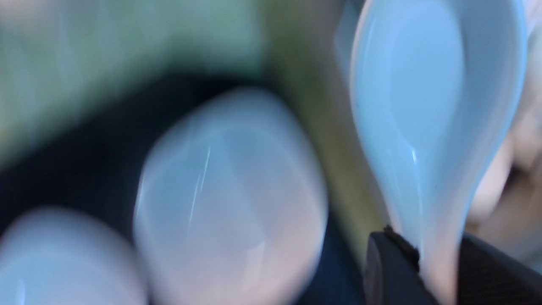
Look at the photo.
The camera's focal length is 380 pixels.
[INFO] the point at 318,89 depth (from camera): 31.4 cm.
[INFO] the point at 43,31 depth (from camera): 32.1 cm.
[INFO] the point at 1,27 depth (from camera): 30.5 cm.
